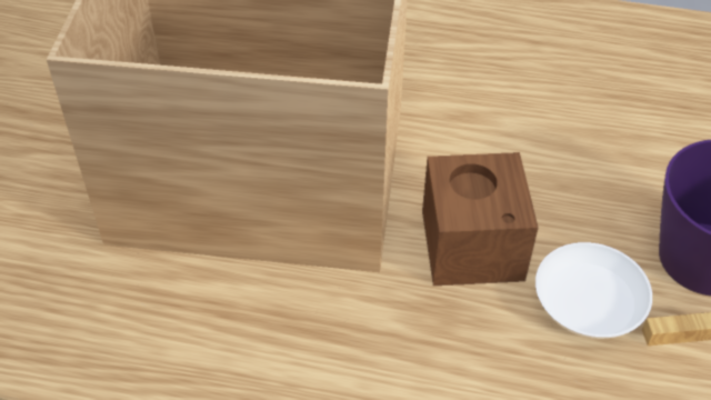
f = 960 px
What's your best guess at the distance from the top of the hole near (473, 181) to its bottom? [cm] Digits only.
1
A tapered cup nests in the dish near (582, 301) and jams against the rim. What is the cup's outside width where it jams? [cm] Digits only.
9
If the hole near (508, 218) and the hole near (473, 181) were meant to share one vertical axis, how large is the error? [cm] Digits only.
5
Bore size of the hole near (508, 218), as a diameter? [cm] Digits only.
1
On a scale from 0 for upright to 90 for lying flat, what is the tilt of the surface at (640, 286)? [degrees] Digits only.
30
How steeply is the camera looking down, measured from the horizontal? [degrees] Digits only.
49
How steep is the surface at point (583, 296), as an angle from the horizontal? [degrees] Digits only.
0
